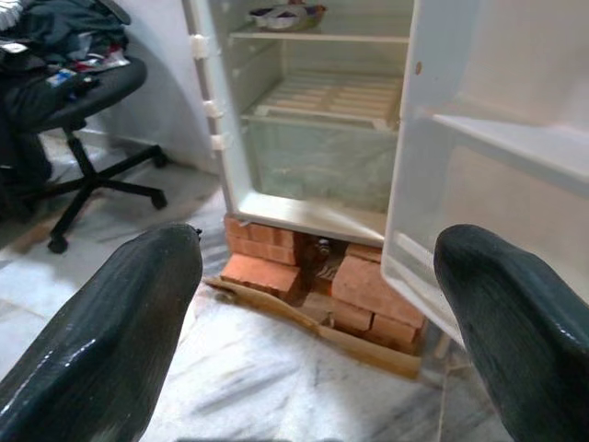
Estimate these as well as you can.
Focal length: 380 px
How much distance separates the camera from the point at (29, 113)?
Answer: 92.6 centimetres
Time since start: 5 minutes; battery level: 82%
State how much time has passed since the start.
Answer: 5 minutes have passed since the start.
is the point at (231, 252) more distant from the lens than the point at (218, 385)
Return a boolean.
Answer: true
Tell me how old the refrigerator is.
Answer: I can't tell the refrigerator's age from a photo.
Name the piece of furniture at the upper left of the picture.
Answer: It is a black swivel chair on casters, piled with clothes and other items.
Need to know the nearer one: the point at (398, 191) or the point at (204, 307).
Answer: the point at (398, 191)
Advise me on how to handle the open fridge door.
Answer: Swing it gently by its edge.
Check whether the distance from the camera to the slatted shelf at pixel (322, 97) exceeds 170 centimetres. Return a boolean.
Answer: false
